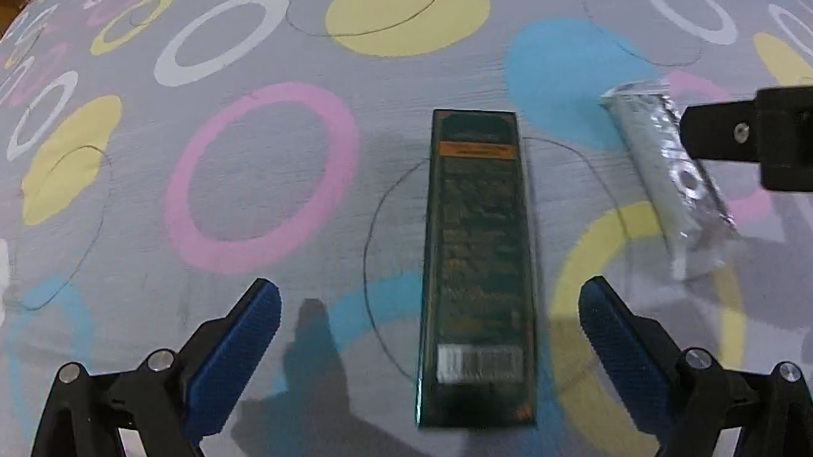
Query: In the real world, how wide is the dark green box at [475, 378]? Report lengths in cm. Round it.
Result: Probably around 3cm.
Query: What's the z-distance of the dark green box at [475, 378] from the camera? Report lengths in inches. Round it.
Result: Approximately 4in.
